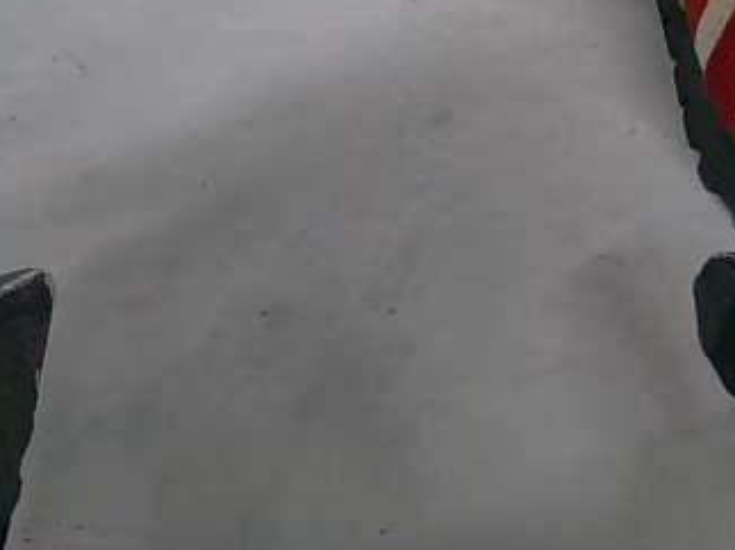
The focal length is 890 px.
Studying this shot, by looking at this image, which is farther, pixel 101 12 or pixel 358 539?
pixel 101 12

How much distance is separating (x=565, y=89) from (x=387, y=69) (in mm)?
33

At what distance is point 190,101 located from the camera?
0.155m

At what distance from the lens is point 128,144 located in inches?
5.80

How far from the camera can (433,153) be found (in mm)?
150

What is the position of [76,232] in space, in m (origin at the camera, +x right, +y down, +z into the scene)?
(-0.045, -0.006, 0.135)

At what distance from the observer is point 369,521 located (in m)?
0.111

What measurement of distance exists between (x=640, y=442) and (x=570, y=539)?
17mm

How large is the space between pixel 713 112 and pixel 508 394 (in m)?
0.063

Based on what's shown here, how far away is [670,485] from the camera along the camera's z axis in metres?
0.116

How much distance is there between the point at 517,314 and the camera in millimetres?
131

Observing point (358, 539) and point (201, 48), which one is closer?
point (358, 539)

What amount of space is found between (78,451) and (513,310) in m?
0.063

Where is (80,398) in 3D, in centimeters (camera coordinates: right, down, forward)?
(-3.9, 1.7, 11.8)

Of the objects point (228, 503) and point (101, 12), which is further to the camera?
point (101, 12)

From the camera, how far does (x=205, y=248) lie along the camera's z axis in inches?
5.30

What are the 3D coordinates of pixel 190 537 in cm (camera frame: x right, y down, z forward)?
(-2.2, 3.2, 10.8)

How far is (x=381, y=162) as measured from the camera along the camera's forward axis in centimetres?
14.8

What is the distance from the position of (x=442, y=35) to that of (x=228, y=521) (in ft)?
0.337

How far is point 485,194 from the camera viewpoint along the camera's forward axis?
0.145 meters
